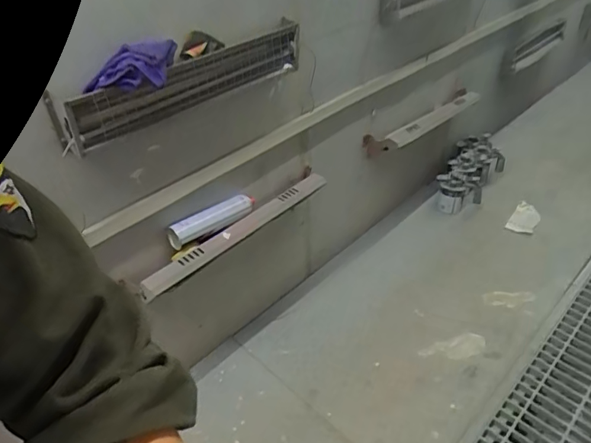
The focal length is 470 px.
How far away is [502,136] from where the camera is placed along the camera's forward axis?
7.319 ft

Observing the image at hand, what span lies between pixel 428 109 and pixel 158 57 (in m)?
1.393

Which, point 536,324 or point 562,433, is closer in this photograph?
point 562,433

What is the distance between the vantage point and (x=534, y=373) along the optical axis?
145.6 centimetres

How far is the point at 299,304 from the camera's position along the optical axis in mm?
1762

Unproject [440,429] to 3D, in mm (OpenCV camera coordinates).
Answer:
(415, 596, 1337)

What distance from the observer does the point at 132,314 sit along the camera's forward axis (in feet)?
1.167

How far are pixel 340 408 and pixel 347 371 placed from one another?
14.3 centimetres

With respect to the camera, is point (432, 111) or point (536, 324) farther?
point (432, 111)

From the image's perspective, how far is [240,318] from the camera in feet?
5.332

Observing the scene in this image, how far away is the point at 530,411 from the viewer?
137.2 centimetres

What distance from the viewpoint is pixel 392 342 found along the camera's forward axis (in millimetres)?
1605

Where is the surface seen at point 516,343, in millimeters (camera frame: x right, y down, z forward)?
(740, 407, 1562)

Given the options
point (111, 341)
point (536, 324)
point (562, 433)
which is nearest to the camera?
point (111, 341)

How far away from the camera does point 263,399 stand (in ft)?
4.674

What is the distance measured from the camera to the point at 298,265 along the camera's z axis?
1.708 meters

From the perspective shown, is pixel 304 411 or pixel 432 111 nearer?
pixel 304 411

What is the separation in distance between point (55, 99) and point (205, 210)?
47.7cm

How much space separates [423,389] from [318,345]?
14.40 inches

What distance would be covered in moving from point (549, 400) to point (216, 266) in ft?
3.593

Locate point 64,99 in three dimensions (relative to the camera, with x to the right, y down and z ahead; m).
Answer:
(-0.424, -0.225, 0.859)

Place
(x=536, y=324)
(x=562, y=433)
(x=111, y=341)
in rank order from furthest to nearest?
(x=536, y=324), (x=562, y=433), (x=111, y=341)

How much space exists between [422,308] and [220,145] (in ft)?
3.175
